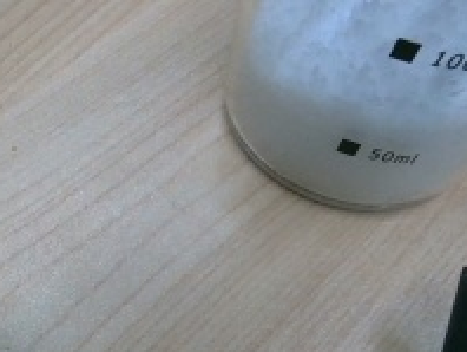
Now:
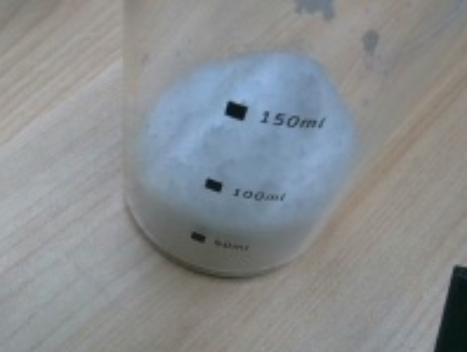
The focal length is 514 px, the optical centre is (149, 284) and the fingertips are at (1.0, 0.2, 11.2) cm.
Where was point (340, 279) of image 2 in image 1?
out of view
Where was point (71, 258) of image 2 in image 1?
[166, 192]
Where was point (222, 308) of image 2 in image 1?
[364, 249]
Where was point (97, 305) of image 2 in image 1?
[204, 248]
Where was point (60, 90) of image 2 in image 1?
[135, 3]
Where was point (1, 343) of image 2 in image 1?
[84, 296]
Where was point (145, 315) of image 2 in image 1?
[265, 259]
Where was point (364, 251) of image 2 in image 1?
out of view
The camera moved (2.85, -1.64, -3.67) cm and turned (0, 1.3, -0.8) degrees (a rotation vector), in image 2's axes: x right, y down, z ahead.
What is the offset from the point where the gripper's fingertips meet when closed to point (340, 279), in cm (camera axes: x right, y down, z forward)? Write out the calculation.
Same point in image 1: out of view, so can't triangulate
Estimated depth ≈ 17.5 cm
Right of the camera = (x − centre x) × depth / focal length = (340 − 149) × 17.5 / 514 = 6.5 cm
Down from the camera = (y − centre y) × depth / focal length = (279 − 284) × 17.5 / 514 = -0.2 cm
Offset = (right, down, depth) − fingertips = (6.5, -0.2, 17.5) − (1.0, 0.2, 11.2) = (5.5, -0.4, 6.3) cm
Between the fingers? no
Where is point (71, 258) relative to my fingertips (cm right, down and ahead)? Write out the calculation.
Same point in image 1: (166, 192)
Lens distortion: small
With the camera's turn undone = (166, 192) rotated by (0, -1.3, 0.8) degrees = (156, 192)
Disparity in x = 156 − 71 = 85 px
Pixels from centre = 156 − 149 = 7 px
Depth = (focal length × move right − pixels from centre × move ahead) / disparity = (514 × 2.85 − 7 × (-3.67)) / 85 = (1464.9 − (-25.69)) / 85 = 1490.59 / 85 = 17.5 cm
Right of the camera = (x − centre x) × depth / focal length = (71 − 149) × 17.5 / 514 = -2.7 cm
Down from the camera = (y − centre y) × depth / focal length = (258 − 284) × 17.5 / 514 = -0.9 cm
Offset = (right, down, depth) − fingertips = (-2.7, -0.9, 17.5) − (1.0, 0.2, 11.2) = (-3.7, -1.1, 6.3) cm
Between the fingers? no
